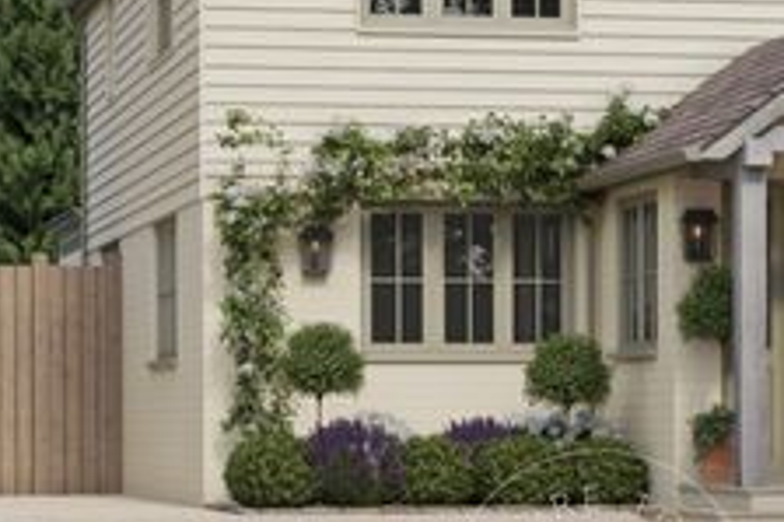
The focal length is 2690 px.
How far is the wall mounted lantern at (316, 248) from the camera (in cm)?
1882.8
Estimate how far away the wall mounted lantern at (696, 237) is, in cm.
1756.2
